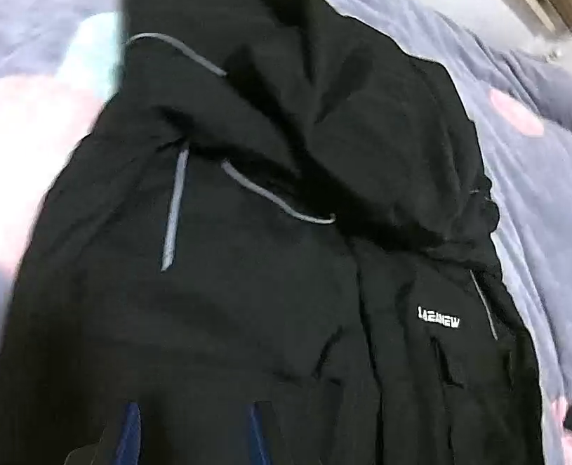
Check: the black jacket at x=276, y=277 nearer than 13 cm to camera? (Use None if it's out of view.)
Answer:
no
Kindly provide the distance between the spot at x=234, y=397 and the spot at x=149, y=236.
Answer:
Best guess: 10.2 cm.
Where along the depth axis is the spot at x=526, y=406, counting from the camera?
Answer:
40.6 cm or so.
